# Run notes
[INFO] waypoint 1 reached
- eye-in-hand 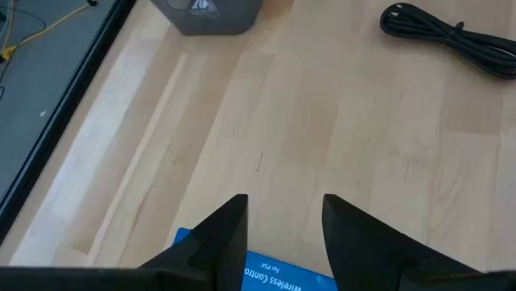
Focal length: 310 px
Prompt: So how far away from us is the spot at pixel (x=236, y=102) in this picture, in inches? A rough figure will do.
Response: roughly 15 inches

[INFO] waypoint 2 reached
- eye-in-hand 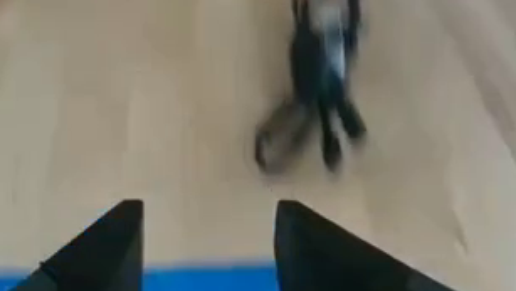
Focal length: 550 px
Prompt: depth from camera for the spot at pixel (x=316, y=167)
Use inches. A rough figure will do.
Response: roughly 14 inches

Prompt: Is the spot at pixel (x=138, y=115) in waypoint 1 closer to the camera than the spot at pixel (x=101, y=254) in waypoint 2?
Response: no

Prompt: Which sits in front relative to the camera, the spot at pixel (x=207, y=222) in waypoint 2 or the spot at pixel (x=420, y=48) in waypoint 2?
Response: the spot at pixel (x=207, y=222) in waypoint 2

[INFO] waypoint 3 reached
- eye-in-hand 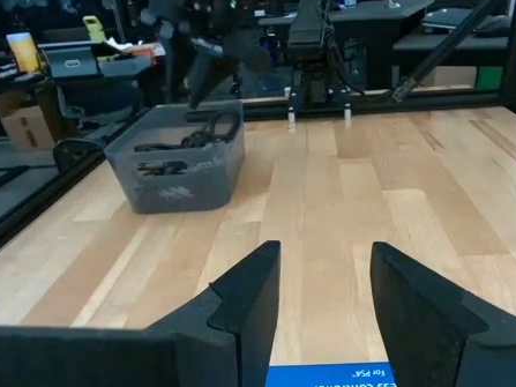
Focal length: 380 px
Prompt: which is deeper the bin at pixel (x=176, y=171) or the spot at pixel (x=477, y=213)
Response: the bin at pixel (x=176, y=171)

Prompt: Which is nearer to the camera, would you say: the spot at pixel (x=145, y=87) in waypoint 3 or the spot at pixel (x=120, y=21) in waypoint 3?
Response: the spot at pixel (x=145, y=87) in waypoint 3

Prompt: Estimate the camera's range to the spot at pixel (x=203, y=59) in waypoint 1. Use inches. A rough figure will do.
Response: roughly 17 inches

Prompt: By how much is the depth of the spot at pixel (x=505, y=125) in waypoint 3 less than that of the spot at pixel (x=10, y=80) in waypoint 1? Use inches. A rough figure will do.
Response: 61 inches

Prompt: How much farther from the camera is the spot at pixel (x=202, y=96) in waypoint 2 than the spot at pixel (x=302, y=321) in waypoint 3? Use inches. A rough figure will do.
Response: 3 inches

